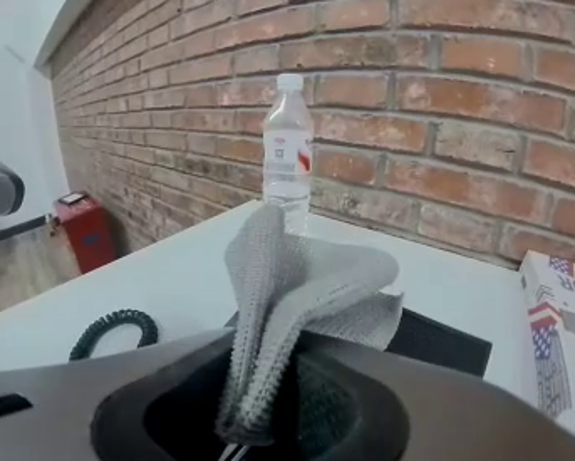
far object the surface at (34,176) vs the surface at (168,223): surface at (34,176)
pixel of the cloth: (289,279)
